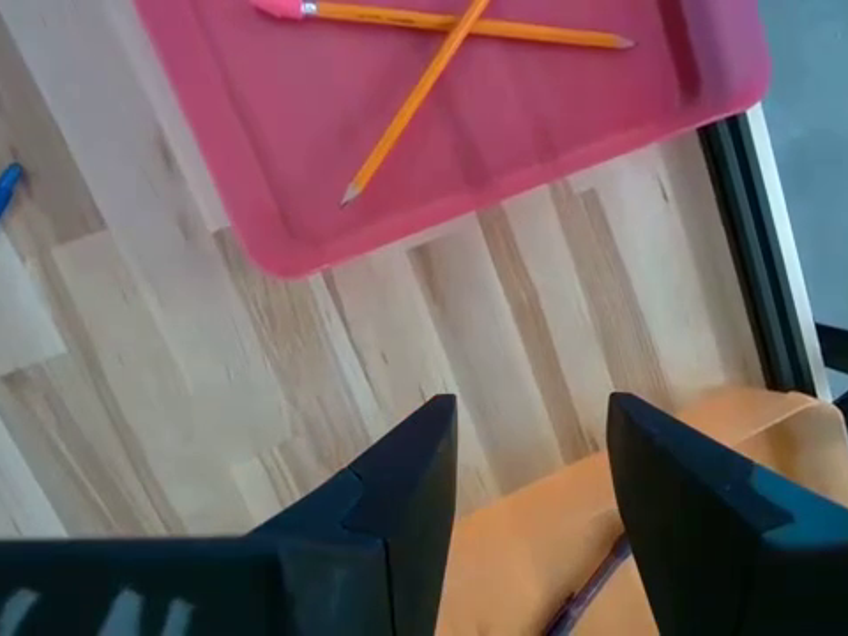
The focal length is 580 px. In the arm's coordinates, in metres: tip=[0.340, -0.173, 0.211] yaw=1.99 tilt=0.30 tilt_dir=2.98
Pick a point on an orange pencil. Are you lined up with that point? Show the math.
Orange pencil: at (458, 34)
Spot straight below the gripper: (439, 311)
Error right in the picture ≈ 0.007 m
Error up in the picture ≈ 0.144 m
Picture right, in the arm's axes = (cos(yaw), sin(yaw)) = (cos(1.99), sin(1.99)) = (-0.407, 0.913)
Picture up, in the arm's axes = (-sin(yaw), cos(yaw)) = (-0.913, -0.407)
Move = error right × picture right + error up × picture up = 0.007 × (-0.407, 0.913) + 0.144 × (-0.913, -0.407) = (-0.134, -0.052) m
New position = tip + move = (0.340, -0.173) + (-0.134, -0.052) = (0.206, -0.225) m
Distance to move = √((-0.134)² + (-0.052)²) = 0.144 m
Lined up (within 0.02 m)? 0.144 ≥ 0.02, so no
